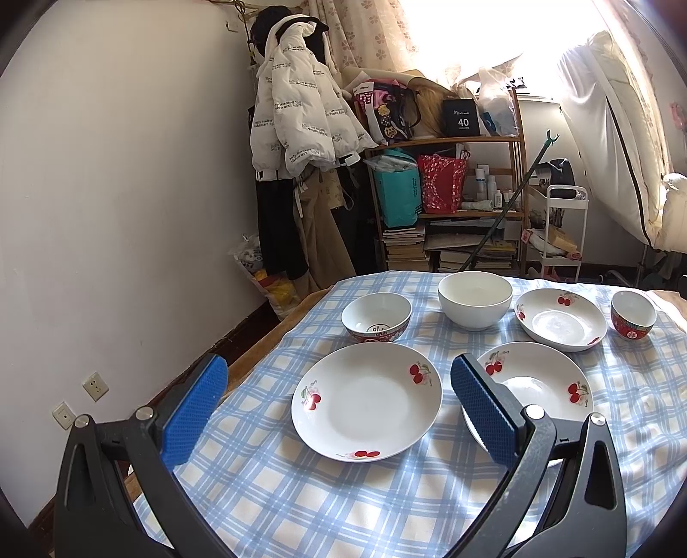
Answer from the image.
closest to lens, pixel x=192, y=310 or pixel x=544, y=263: pixel x=544, y=263
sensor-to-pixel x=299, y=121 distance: 73.2 cm
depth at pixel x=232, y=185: 113.7 cm
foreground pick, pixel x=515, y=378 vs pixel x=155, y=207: pixel x=515, y=378
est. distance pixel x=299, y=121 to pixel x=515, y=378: 86.0 cm
